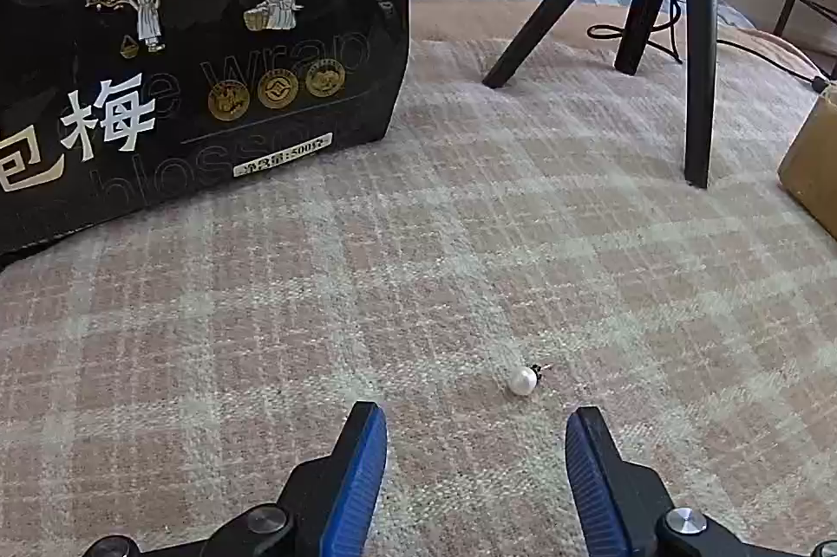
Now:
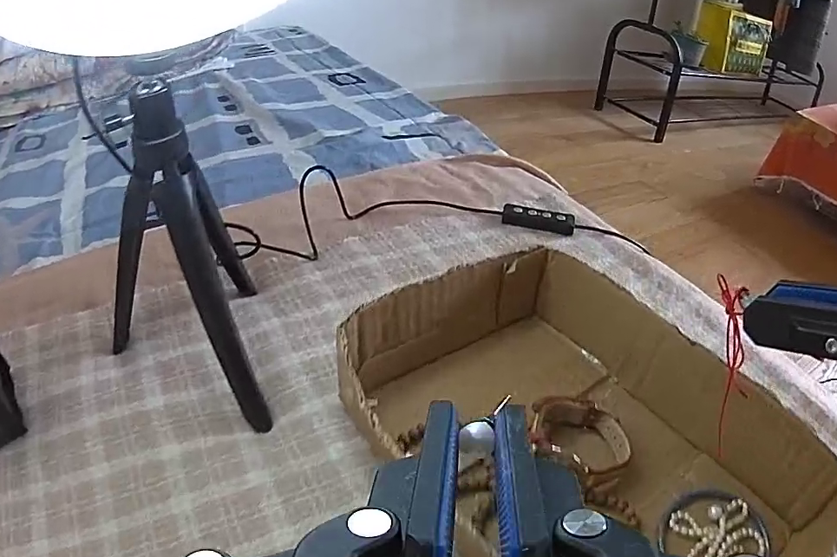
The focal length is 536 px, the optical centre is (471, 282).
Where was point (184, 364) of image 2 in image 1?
[601, 109]
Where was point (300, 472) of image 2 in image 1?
[769, 228]
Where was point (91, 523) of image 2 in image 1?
[548, 239]
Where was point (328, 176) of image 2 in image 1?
hidden
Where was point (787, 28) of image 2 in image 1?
out of view
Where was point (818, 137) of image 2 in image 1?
out of view
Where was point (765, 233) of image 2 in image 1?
out of view
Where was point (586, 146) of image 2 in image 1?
hidden
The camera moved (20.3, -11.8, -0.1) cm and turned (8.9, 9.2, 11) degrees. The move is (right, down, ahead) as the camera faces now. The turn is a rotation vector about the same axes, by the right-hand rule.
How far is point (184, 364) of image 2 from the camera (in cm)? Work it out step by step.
Match in image 1: (601, 109)
Lens distortion: too large to triangulate
Estimated depth ~ 32.0 cm
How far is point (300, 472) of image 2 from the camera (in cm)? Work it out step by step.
Match in image 1: (769, 228)
Lens distortion: too large to triangulate
Estimated depth ~ 27.2 cm
